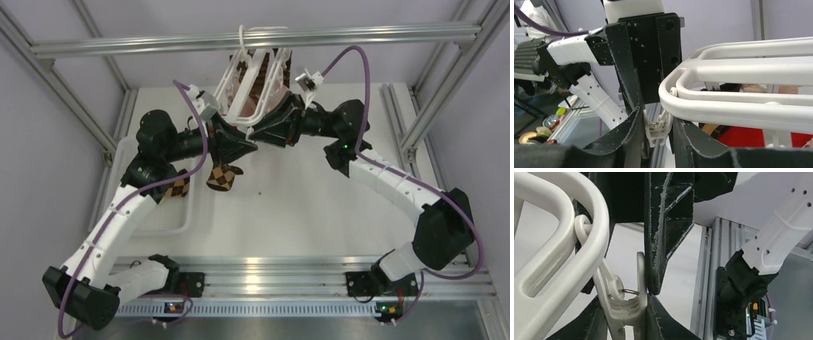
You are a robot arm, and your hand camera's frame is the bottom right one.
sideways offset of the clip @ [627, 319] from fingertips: Right 0.001 meters.
